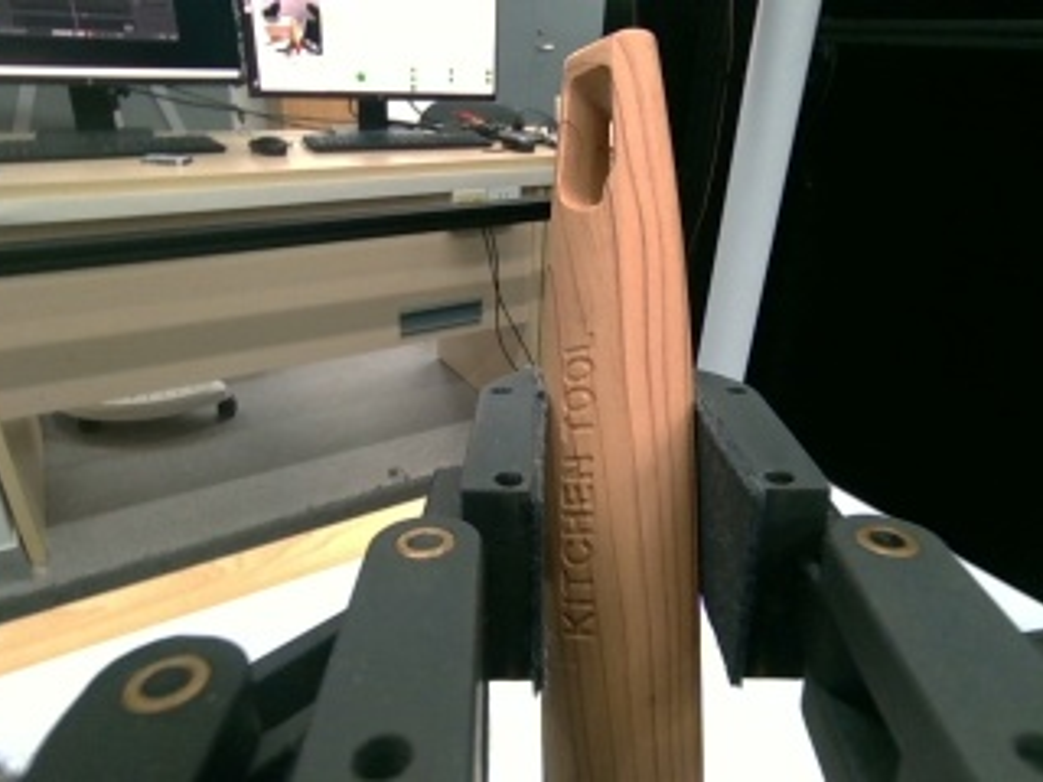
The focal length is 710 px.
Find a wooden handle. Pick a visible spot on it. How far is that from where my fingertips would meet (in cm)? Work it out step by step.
Where the fingertips would meet: at (602, 431), depth ≈ 11.2 cm
Wooden handle: at (620, 689), depth ≈ 8.9 cm
Forward = object depth − fingertip depth = 8.9 − 11.2 = -2.3 cm
Right of the fingertips ≈ 0.0 cm
Down from the fingertips ≈ 3.1 cm
Distance = √(forward² + right² + down²) = √((-2.3)² + 0.0² + 3.1²) = 3.9 cm
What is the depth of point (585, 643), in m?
0.090
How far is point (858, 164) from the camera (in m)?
1.244
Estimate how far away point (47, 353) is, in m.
1.238
